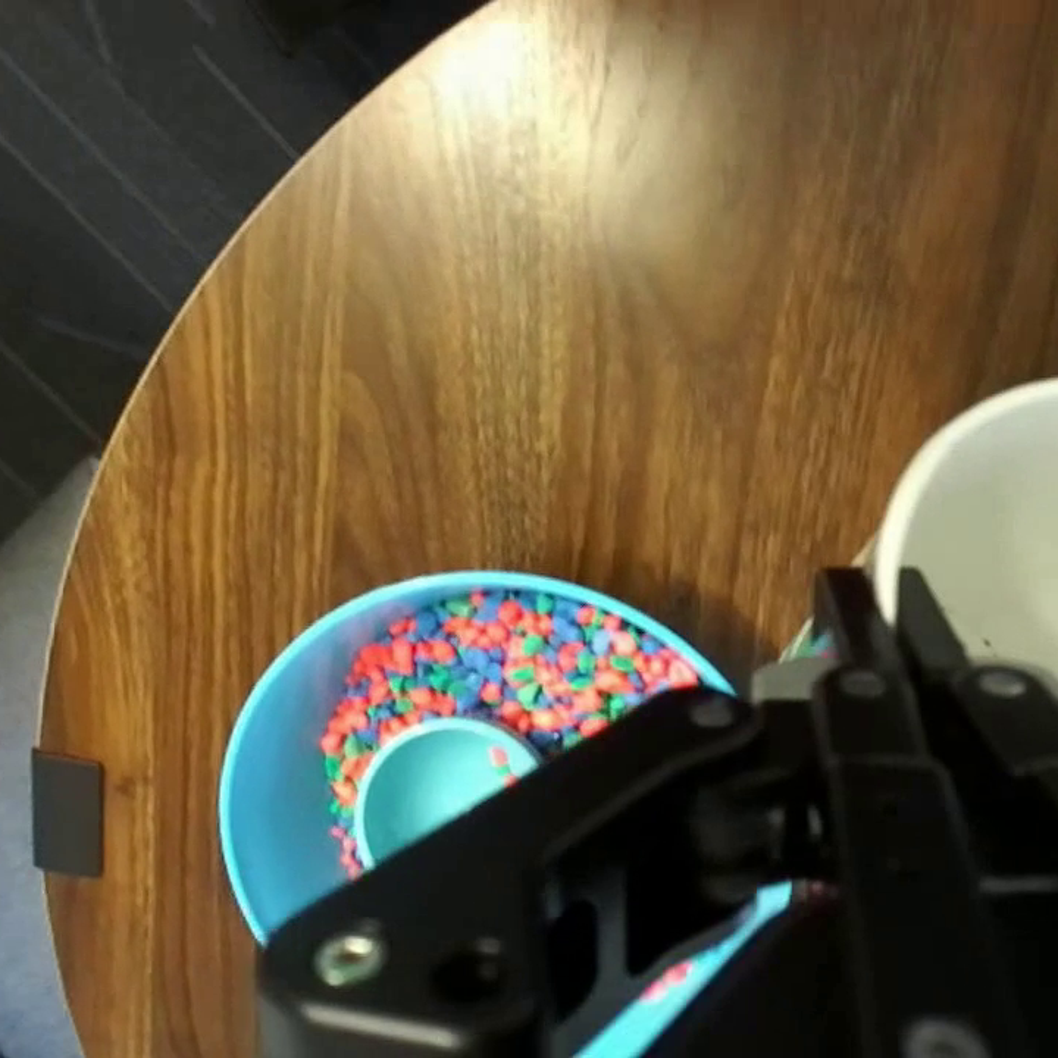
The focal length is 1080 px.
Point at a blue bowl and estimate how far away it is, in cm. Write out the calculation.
Location: (431, 776)
Endpoints: (352, 820), (505, 729)
Size in pixels = √((505 - 352)² + (820 - 729)²) = 178 px
True size ≈ 5.8 cm
Distance = focal length · true size / size in pixels = 1080 · 5.8 / 178 = 35.2 cm
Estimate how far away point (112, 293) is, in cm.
146.6
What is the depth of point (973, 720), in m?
0.122
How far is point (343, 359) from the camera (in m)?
0.356
